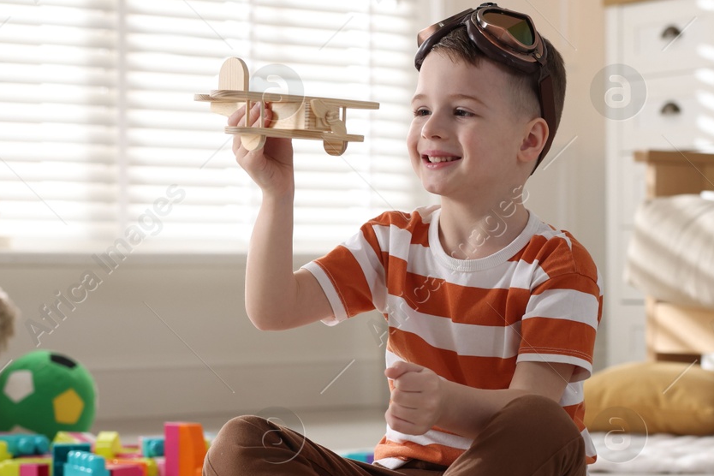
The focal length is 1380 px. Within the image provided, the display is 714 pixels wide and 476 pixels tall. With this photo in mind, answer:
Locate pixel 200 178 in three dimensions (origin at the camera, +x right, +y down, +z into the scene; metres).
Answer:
(-0.39, -0.15, 3.50)

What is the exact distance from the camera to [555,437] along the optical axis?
1158 mm

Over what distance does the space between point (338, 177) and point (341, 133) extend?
250 centimetres

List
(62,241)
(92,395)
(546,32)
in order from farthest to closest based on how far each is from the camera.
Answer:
(546,32), (62,241), (92,395)

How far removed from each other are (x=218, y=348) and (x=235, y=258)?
0.23 meters

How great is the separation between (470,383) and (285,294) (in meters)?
0.19

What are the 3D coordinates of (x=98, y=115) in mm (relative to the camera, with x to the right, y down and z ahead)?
(-622, -297, 3392)

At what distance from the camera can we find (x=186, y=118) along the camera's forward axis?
138 inches

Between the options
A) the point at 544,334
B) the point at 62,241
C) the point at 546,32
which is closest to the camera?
the point at 544,334

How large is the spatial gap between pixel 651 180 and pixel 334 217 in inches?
39.2

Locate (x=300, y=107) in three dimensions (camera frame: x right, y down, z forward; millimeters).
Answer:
(-47, -111, 1179)

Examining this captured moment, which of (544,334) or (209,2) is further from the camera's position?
(209,2)

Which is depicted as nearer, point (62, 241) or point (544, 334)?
point (544, 334)

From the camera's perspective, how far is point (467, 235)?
1.30 m

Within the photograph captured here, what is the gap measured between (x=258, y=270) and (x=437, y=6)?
2639mm

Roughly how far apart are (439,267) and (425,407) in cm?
23

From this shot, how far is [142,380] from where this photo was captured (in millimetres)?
3342

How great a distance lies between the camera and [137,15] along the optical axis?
345 cm

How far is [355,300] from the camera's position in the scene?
4.41ft

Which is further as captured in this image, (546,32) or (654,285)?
(546,32)

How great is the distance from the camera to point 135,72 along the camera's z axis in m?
3.44

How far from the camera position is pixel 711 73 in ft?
11.0

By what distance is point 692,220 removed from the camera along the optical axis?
2.80 metres
